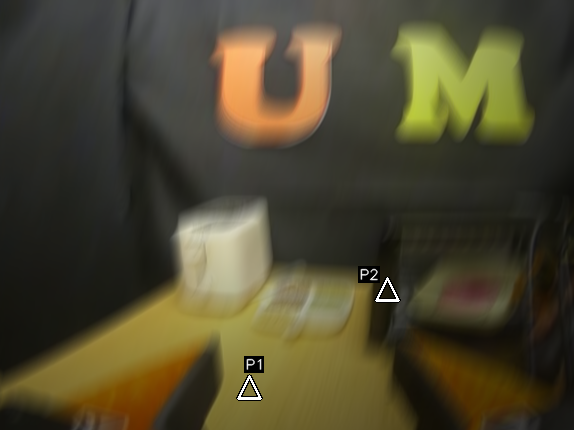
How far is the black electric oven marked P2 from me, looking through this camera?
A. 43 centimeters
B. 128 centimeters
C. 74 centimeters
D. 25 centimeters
A

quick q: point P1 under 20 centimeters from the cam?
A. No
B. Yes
A

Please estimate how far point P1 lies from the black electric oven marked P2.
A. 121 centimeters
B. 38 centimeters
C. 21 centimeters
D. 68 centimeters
C

